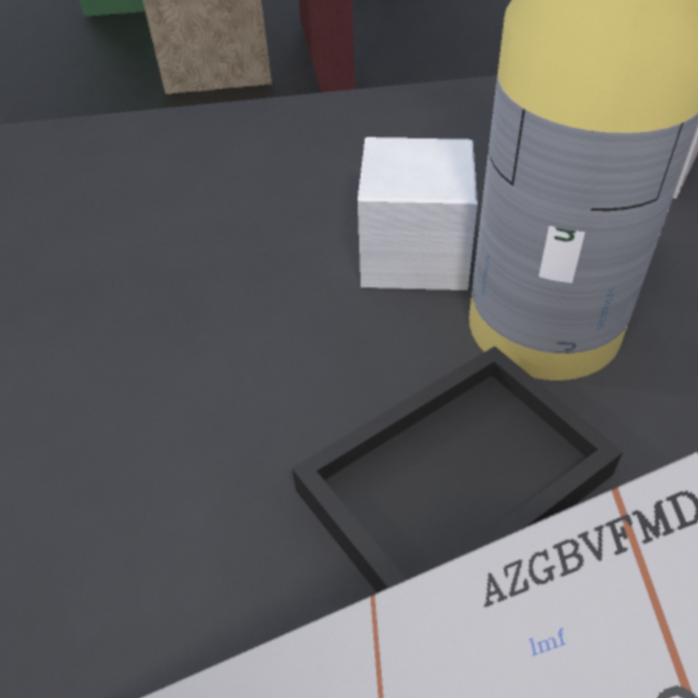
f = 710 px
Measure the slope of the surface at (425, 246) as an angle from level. 90°
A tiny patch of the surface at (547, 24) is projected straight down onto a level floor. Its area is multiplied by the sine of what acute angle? 28°
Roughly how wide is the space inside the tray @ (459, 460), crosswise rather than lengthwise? 5 centimeters
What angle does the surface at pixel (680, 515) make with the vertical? 51°
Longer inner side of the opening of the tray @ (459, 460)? 8 centimeters
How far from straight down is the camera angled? 44°
